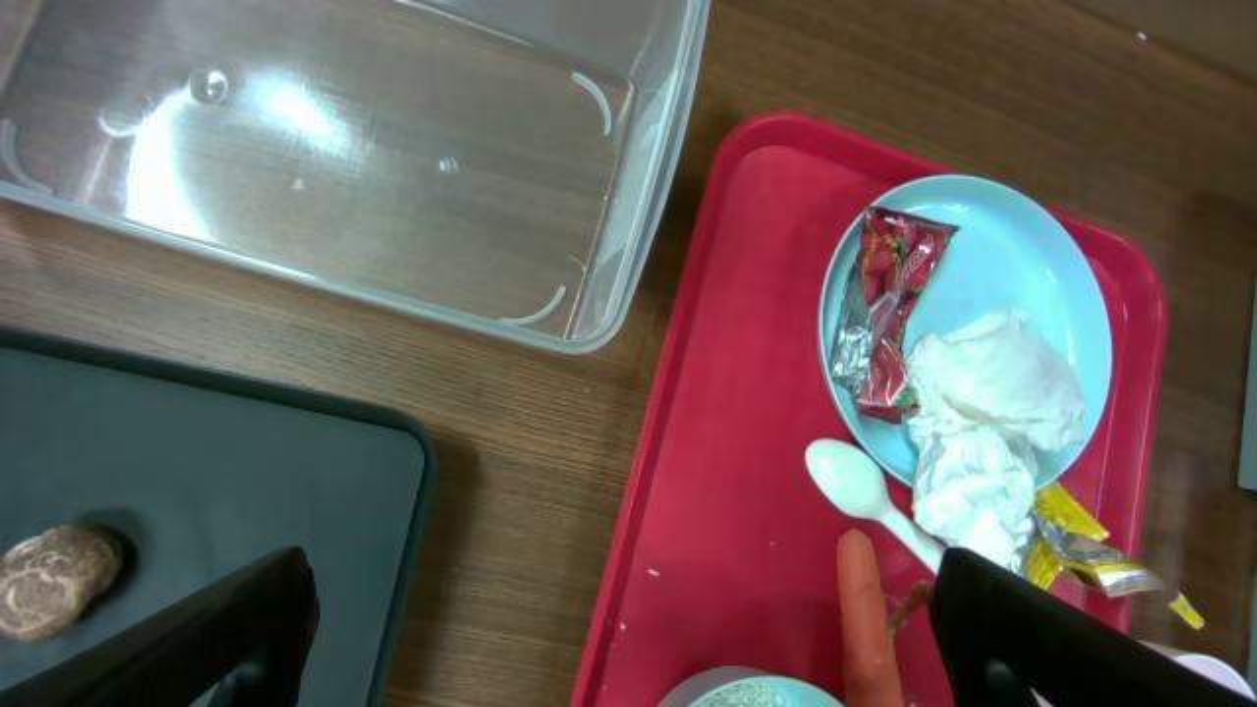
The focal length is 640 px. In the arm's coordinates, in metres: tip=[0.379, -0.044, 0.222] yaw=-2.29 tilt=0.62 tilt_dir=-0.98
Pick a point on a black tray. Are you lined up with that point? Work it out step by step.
Black tray: pixel (224, 464)
Going straight down, the gripper lands at: (540, 486)
Gap right in the picture ≈ -0.147 m
Gap up in the picture ≈ 0.010 m
Picture right, in the arm's axes = (cos(yaw), sin(yaw)) = (cos(-2.29), sin(-2.29)) = (-0.659, -0.752)
Picture up, in the arm's axes = (-sin(yaw), cos(yaw)) = (0.752, -0.659)
Move = gap right × picture right + gap up × picture up = -0.147 × (-0.659, -0.752) + 0.010 × (0.752, -0.659) = (0.104, 0.104) m
Goal = tip + move = (0.379, -0.044) + (0.104, 0.104) = (0.483, 0.060) m
Distance to move = √(0.104² + 0.104²) = 0.147 m
Lined up (within 0.02 m)? 0.147 ≥ 0.02, so no
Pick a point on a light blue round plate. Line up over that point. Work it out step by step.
Light blue round plate: pixel (1014, 266)
Going straight down, the gripper lands at: (540, 486)
Gap right in the picture ≈ 0.278 m
Gap up in the picture ≈ 0.130 m
Picture right, in the arm's axes = (cos(yaw), sin(yaw)) = (cos(-2.29), sin(-2.29)) = (-0.659, -0.752)
Picture up, in the arm's axes = (-sin(yaw), cos(yaw)) = (0.752, -0.659)
Move = gap right × picture right + gap up × picture up = 0.278 × (-0.659, -0.752) + 0.130 × (0.752, -0.659) = (-0.085, -0.295) m
Goal = tip + move = (0.379, -0.044) + (-0.085, -0.295) = (0.294, -0.339) m
Distance to move = √((-0.085)² + (-0.295)²) = 0.307 m
Lined up before the move (within 0.02 m)? 0.307 ≥ 0.02, so no
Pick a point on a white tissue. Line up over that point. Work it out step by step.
White tissue: pixel (992, 380)
Going straight down, the gripper lands at: (540, 486)
Gap right in the picture ≈ 0.223 m
Gap up in the picture ≈ 0.056 m
Picture right, in the arm's axes = (cos(yaw), sin(yaw)) = (cos(-2.29), sin(-2.29)) = (-0.659, -0.752)
Picture up, in the arm's axes = (-sin(yaw), cos(yaw)) = (0.752, -0.659)
Move = gap right × picture right + gap up × picture up = 0.223 × (-0.659, -0.752) + 0.056 × (0.752, -0.659) = (-0.105, -0.205) m
Goal = tip + move = (0.379, -0.044) + (-0.105, -0.205) = (0.274, -0.249) m
Distance to move = √((-0.105)² + (-0.205)²) = 0.230 m
Lined up before the move (within 0.02 m)? 0.230 ≥ 0.02, so no
